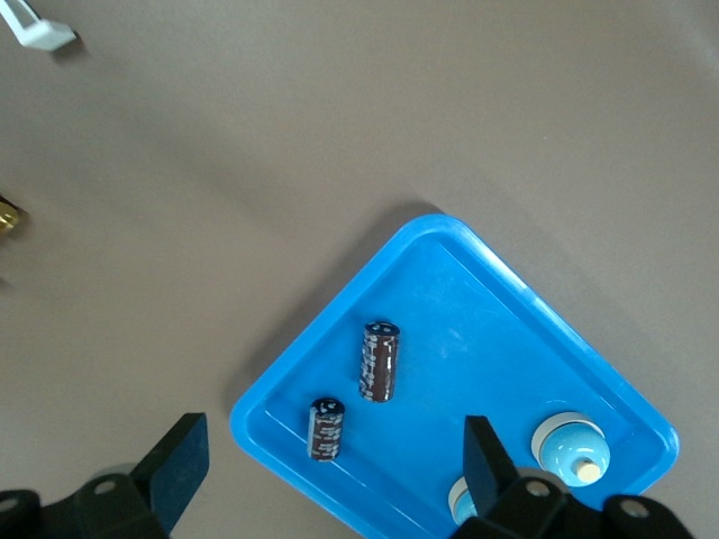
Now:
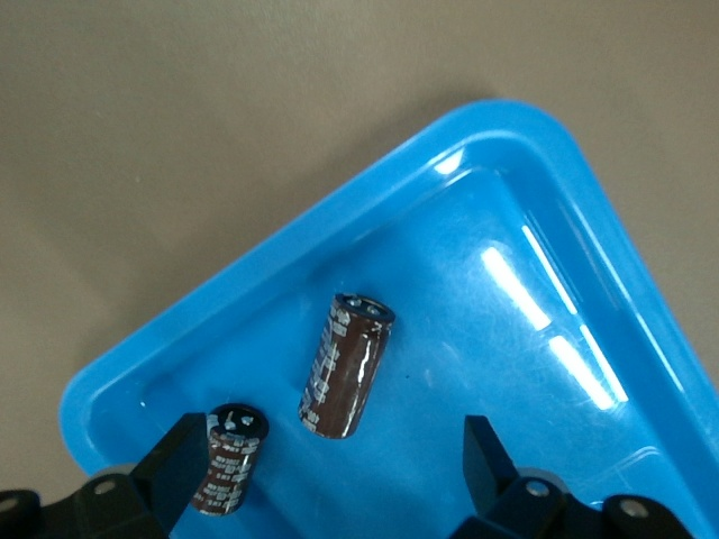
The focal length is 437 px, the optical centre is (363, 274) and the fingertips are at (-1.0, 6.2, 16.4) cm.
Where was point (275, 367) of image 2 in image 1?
[339, 372]
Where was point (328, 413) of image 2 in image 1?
[377, 389]
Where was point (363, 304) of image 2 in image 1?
[381, 327]
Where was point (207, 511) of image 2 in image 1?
[322, 459]
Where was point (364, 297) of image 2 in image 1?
[380, 322]
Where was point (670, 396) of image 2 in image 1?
[556, 340]
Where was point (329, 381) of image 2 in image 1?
[373, 373]
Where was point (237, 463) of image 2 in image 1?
[334, 429]
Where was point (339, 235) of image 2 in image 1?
[362, 297]
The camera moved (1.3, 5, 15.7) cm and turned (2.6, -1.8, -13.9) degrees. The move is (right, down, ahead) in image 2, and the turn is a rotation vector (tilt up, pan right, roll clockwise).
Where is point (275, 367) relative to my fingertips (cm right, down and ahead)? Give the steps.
Match in image 1: (339, 372)
Lens distortion: small
With the camera's turn undone = (339, 372) rotated by (-2.6, 1.8, 13.9) degrees = (327, 386)
Parallax in x = 327 − 275 = 52 px
Pixels from centre = 327 − 363 = -36 px
Depth = (focal length × move right − pixels from centre × move ahead) ÷ parallax = (437 × 1.3 − (-36) × 15.7) ÷ 52 = (568.1 − (-565.2)) ÷ 52 = 1133.3 ÷ 52 = 21.8 cm
Right of the camera = (x − centre x) × depth ÷ focal length = (275 − 363) × 21.8 ÷ 437 = -4.4 cm
Down from the camera = (y − centre y) × depth ÷ focal length = (367 − 274) × 21.8 ÷ 437 = 4.6 cm
From the fingertips = (right, down, depth) − fingertips = (-4.4, 4.6, 21.8) − (-1.0, 6.2, 16.4) = (-3.4, -1.6, 5.4) cm
Between the fingers? no
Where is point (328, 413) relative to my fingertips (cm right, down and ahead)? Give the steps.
Match in image 1: (377, 389)
Lens distortion: small
With the camera's turn undone = (377, 389) rotated by (-2.6, 1.8, 13.9) degrees = (360, 412)
Parallax in x = 360 − 328 = 32 px
Pixels from centre = 360 − 363 = -3 px
Depth = (focal length × move right − pixels from centre × move ahead) ÷ parallax = (437 × 1.3 − (-3) × 15.7) ÷ 32 = (568.1 − (-47.1)) ÷ 32 = 615.2 ÷ 32 = 19.2 cm
Right of the camera = (x − centre x) × depth ÷ focal length = (328 − 363) × 19.2 ÷ 437 = -1.5 cm
Down from the camera = (y − centre y) × depth ÷ focal length = (413 − 274) × 19.2 ÷ 437 = 6.1 cm
From the fingertips = (right, down, depth) − fingertips = (-1.5, 6.1, 19.2) − (-1.0, 6.2, 16.4) = (-0.5, -0.1, 2.8) cm
Between the fingers? no
